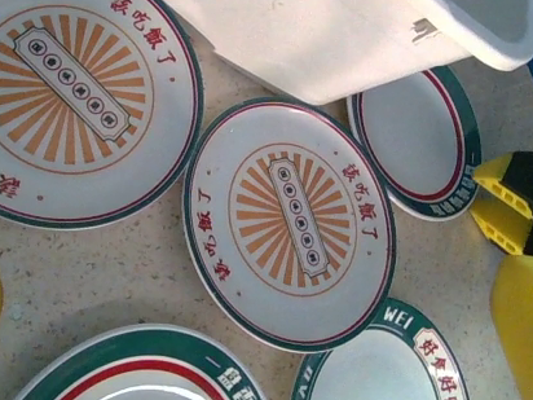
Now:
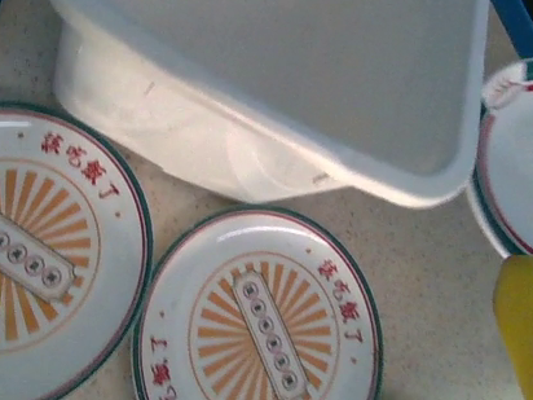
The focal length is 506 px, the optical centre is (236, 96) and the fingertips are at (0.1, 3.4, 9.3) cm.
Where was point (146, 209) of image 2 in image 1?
[200, 79]
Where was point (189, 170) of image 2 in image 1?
[244, 52]
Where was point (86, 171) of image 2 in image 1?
[147, 36]
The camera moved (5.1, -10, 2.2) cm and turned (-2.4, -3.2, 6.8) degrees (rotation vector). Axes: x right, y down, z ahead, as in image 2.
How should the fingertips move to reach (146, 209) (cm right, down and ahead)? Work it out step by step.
Match in image 1: (200, 79)
Lens distortion: small
Corrected for the turn = (200, 79) rotated by (2.4, 3.2, -6.8) degrees = (225, 61)
Disparity in y = 61 − 209 = -148 px
Pixels from centre = 61 − 96 = -35 px
Depth = (focal length × move down − pixels from centre × move ahead) / disparity = (506 × (-10) − (-35) × 2.2) / (-148) = (-5060 − (-77)) / (-148) = -4983 / (-148) = 33.7 cm
Right of the camera = (x − centre x) × depth / focal length = (146 − 236) × 33.7 / 506 = -6.0 cm
Down from the camera = (y − centre y) × depth / focal length = (209 − 96) × 33.7 / 506 = 7.5 cm
Offset = (right, down, depth) − fingertips = (-6.0, 7.5, 33.7) − (0.1, 3.4, 9.3) = (-6.1, 4.1, 24.4) cm
Would the fingertips close on that exact spot? no
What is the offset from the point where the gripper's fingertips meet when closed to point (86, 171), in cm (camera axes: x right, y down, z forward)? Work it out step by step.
Match in image 1: (147, 36)
Lens distortion: small
Corrected for the turn = (147, 36) rotated by (2.4, 3.2, -6.8) degrees = (168, 24)
Disparity in y = 24 − 171 = -147 px
Pixels from centre = 24 − 96 = -72 px
Depth = (focal length × move down − pixels from centre × move ahead) / disparity = (506 × (-10) − (-72) × 2.2) / (-147) = (-5060 − (-158.4)) / (-147) = -4901.6 / (-147) = 33.3 cm
Right of the camera = (x − centre x) × depth / focal length = (86 − 236) × 33.3 / 506 = -9.9 cm
Down from the camera = (y − centre y) × depth / focal length = (171 − 96) × 33.3 / 506 = 4.9 cm
Offset = (right, down, depth) − fingertips = (-9.9, 4.9, 33.3) − (0.1, 3.4, 9.3) = (-10.0, 1.5, 24.0) cm
Would the fingertips close on that exact spot? no
